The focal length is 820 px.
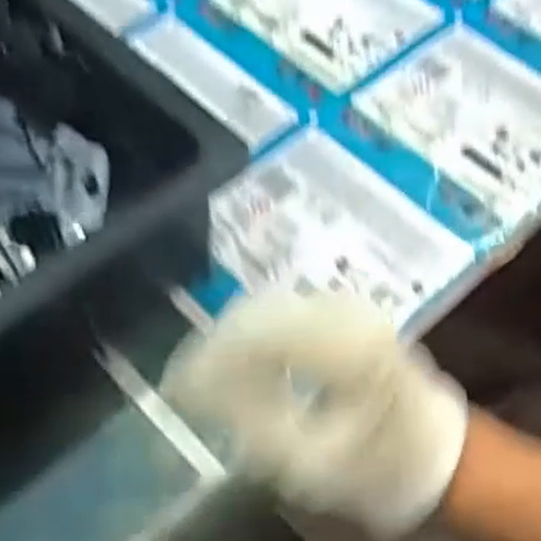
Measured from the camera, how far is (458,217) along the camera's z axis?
18.67 inches

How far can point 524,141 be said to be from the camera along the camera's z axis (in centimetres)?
50.5

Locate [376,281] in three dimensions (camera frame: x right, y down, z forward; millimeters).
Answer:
(58, 6, 451)

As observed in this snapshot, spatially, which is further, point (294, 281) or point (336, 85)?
point (336, 85)

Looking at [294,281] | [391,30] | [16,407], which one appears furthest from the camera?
[391,30]

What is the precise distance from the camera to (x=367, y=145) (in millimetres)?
509

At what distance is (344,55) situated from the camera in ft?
1.822

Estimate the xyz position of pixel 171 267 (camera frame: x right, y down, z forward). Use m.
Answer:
(-0.053, -0.002, 0.444)

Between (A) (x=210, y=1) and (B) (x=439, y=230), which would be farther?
(A) (x=210, y=1)

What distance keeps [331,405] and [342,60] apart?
325 mm

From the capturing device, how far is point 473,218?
0.473 m

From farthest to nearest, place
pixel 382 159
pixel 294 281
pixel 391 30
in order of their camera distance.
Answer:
pixel 391 30, pixel 382 159, pixel 294 281

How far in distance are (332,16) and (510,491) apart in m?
0.374

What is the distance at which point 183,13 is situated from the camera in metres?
0.584

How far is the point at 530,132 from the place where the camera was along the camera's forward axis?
50.9 cm

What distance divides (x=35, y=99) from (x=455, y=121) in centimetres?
25.4

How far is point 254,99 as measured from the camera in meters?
0.535

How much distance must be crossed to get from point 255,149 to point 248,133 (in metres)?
0.014

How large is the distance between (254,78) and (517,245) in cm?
20.6

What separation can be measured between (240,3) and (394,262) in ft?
0.802

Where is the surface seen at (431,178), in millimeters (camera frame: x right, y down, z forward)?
(97, -56, 491)

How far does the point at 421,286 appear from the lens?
1.469ft

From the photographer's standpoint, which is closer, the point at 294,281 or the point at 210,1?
the point at 294,281
